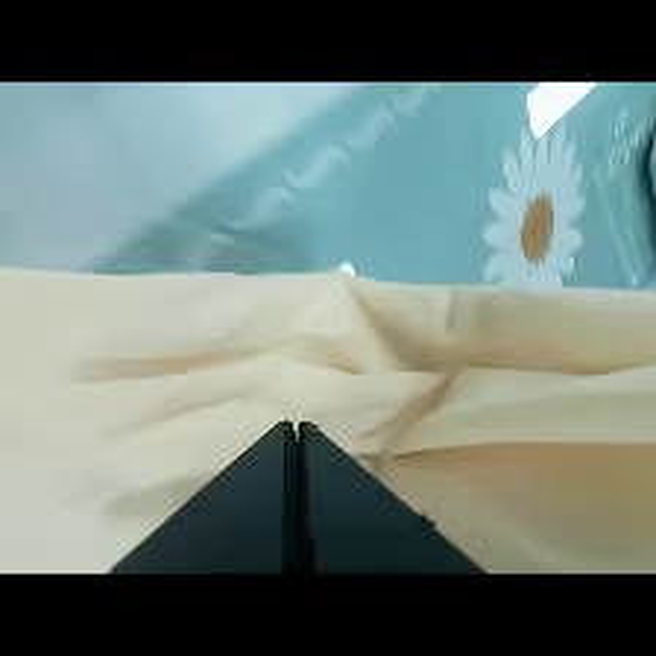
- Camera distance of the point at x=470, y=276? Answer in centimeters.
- Approximately 39.5 cm
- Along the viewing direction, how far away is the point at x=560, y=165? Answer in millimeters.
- Approximately 439 mm
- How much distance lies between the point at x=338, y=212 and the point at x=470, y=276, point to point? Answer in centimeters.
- Approximately 11.6 cm
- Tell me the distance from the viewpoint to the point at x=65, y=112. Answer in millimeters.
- Approximately 215 mm
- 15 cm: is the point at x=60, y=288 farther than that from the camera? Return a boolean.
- True
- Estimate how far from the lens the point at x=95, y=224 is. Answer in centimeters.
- Approximately 23.3 cm
